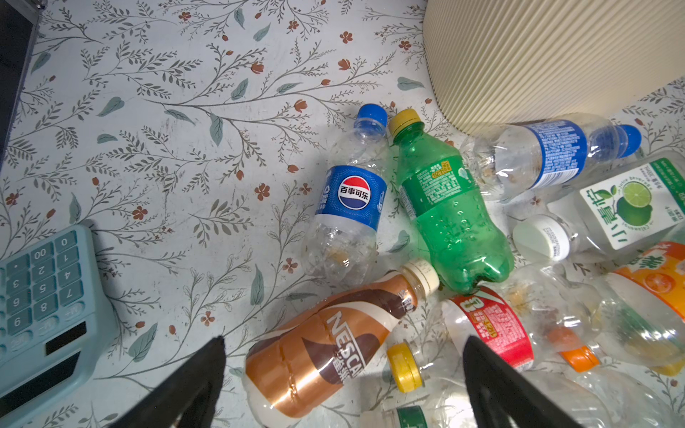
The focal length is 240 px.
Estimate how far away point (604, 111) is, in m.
0.235
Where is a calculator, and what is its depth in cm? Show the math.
Location: (58, 323)
Opposite edges: (58, 232), (58, 400)
Span in the image = 400 - 232 = 168 px
True span ~ 14.2 cm
Depth = focal length * true span / span in the image = 240 * 14.2 / 168 = 20.3 cm
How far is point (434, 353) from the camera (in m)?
0.216
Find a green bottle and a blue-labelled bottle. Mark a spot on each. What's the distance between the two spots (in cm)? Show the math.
Green bottle: at (472, 256), depth ~ 18.3 cm
Blue-labelled bottle: at (339, 245), depth ~ 17.9 cm
Offset across the image ~ 10.2 cm
Depth offset = 18.3 - 17.9 = 0.4 cm
Straight-line distance = sqrt(offset across the image**2 + depth offset**2) = sqrt(10.2**2 + 0.4**2) = 10.2 cm
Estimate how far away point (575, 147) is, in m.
0.202
